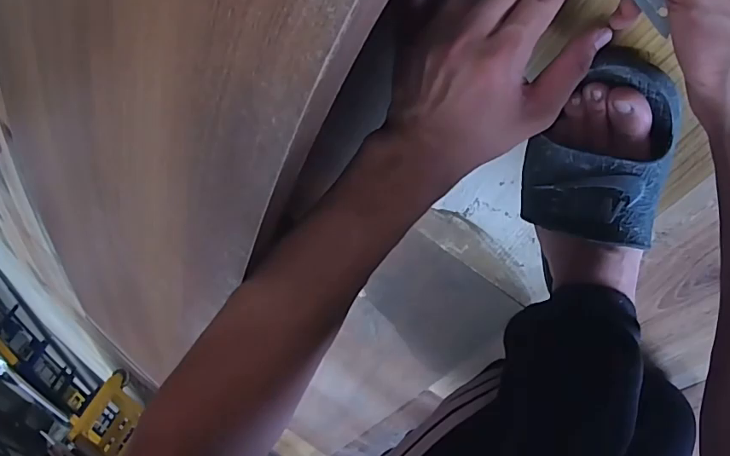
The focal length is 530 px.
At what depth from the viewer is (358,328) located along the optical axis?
2.731ft

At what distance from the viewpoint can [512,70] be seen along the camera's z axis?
282 millimetres

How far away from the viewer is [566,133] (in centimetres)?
35.8

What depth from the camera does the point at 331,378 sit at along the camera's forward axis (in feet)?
3.586

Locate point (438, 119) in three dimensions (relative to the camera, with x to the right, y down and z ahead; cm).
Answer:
(4.3, -6.6, 31.4)

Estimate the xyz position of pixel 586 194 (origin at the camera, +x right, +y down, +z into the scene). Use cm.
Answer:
(15.5, -2.5, 34.8)

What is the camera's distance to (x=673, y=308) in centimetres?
44.8

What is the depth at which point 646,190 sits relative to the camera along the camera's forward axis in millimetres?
330

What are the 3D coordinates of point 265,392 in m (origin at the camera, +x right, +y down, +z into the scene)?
(-0.064, 0.098, 0.308)

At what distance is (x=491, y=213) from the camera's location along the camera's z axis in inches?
20.13

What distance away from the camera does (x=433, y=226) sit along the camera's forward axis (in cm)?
56.6

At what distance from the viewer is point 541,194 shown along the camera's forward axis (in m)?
0.388
